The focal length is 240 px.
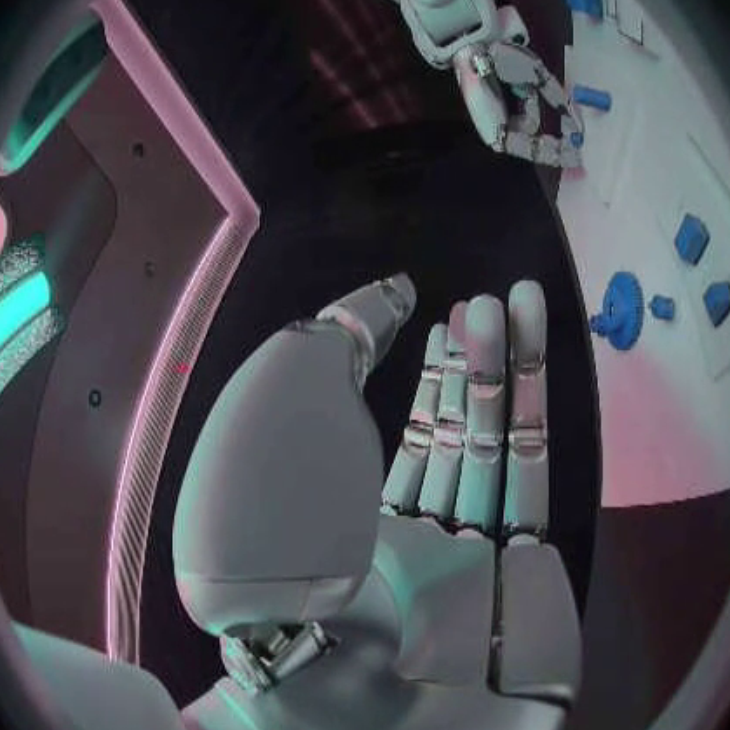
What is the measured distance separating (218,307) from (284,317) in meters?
0.671

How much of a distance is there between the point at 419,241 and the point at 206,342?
1249mm

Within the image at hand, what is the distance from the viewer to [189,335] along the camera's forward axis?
118.6 cm

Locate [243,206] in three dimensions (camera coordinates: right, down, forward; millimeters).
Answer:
(-890, -935, 1451)

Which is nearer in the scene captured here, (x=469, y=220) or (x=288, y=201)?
(x=469, y=220)

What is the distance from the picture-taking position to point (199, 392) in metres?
1.092

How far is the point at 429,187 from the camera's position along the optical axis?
2.979 feet

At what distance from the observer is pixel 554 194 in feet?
0.969

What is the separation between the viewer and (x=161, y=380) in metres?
1.051

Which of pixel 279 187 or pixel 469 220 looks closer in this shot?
pixel 469 220

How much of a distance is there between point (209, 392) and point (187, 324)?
0.436m

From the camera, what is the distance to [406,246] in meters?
0.849

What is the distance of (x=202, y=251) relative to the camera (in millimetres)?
1258

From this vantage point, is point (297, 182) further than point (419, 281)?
Yes

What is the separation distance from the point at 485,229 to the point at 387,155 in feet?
2.285

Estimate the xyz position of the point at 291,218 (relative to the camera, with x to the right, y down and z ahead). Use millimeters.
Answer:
(-445, -716, 1297)

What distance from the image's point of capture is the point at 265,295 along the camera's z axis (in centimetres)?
112.2

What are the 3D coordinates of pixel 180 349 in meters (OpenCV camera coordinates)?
(-1.092, -0.084, 1.143)

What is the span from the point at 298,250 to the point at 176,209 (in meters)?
0.934

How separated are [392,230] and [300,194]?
85.4 cm

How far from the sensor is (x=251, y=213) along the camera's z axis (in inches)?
59.04
